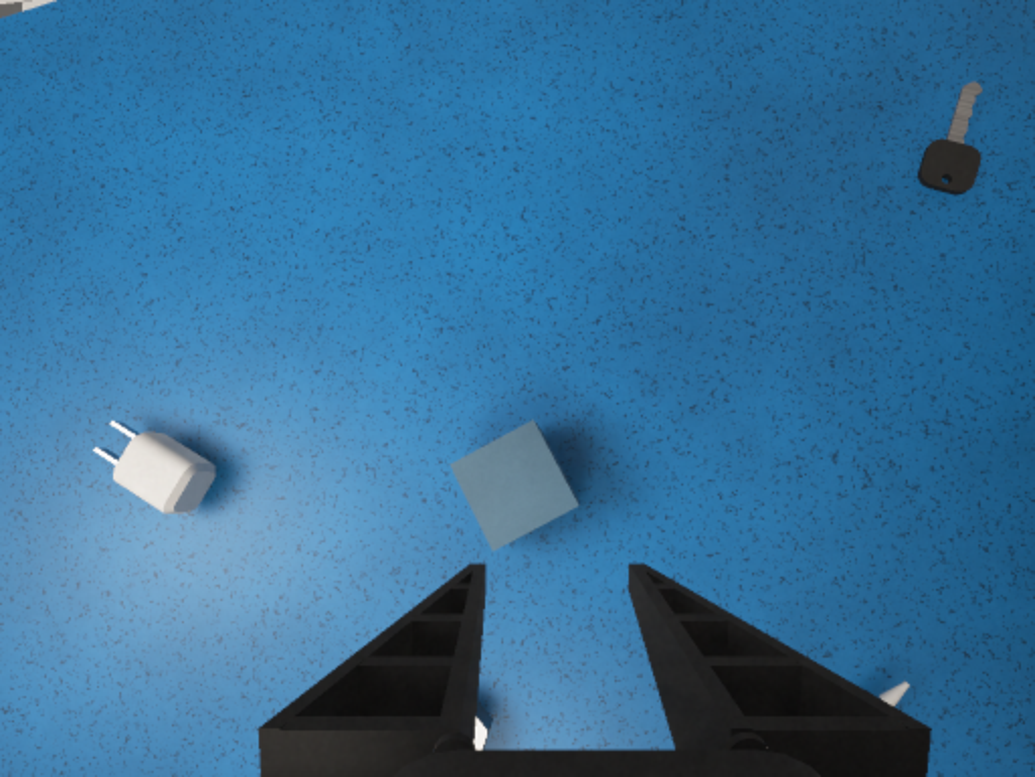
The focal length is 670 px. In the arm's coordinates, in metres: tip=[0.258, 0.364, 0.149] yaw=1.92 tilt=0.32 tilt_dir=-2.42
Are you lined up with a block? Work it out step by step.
Block: at (514, 484)
Spot straight below the gripper: (573, 544)
Error right in the picture: about -0.019 m
Error up in the picture: about 0.023 m
Picture right, in the arm's axes = (cos(yaw), sin(yaw)) = (cos(1.92), sin(1.92)) = (-0.342, 0.940)
Picture up, in the arm's axes = (-sin(yaw), cos(yaw)) = (-0.940, -0.342)
Move = error right * picture right + error up * picture up = -0.019 * (-0.342, 0.940) + 0.023 * (-0.940, -0.342) = (-0.015, -0.026) m
Target = tip + move = (0.258, 0.364) + (-0.015, -0.026) = (0.243, 0.338) m
Length of the move = sqrt((-0.015)^2 + (-0.026)^2) = 0.030 m
Lined up (within 0.02 m)? 0.030 >= 0.02, so no
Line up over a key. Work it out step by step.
Key: at (953, 150)
Spot straight below the gripper: (573, 544)
Error right in the picture: about 0.155 m
Error up in the picture: about 0.156 m
Picture right, in the arm's axes = (cos(yaw), sin(yaw)) = (cos(1.92), sin(1.92)) = (-0.342, 0.940)
Picture up, in the arm's axes = (-sin(yaw), cos(yaw)) = (-0.940, -0.342)
Move = error right * picture right + error up * picture up = 0.155 * (-0.342, 0.940) + 0.156 * (-0.940, -0.342) = (-0.200, 0.092) m
Target = tip + move = (0.258, 0.364) + (-0.200, 0.092) = (0.058, 0.456) m
Length of the move = sqrt((-0.200)^2 + 0.092^2) = 0.220 m
Lined up before moving (within 0.02 m)? 0.220 >= 0.02, so no
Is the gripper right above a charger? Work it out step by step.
Charger: at (160, 470)
Spot straight below the gripper: (573, 544)
Error right in the picture: about -0.162 m
Error up in the picture: about 0.030 m
Picture right, in the arm's axes = (cos(yaw), sin(yaw)) = (cos(1.92), sin(1.92)) = (-0.342, 0.940)
Picture up, in the arm's axes = (-sin(yaw), cos(yaw)) = (-0.940, -0.342)
Move = error right * picture right + error up * picture up = -0.162 * (-0.342, 0.940) + 0.030 * (-0.940, -0.342) = (0.027, -0.163) m
Target = tip + move = (0.258, 0.364) + (0.027, -0.163) = (0.285, 0.201) m
Length of the move = sqrt(0.027^2 + (-0.163)^2) = 0.165 m
Lined up (within 0.02 m)? 0.165 >= 0.02, so no
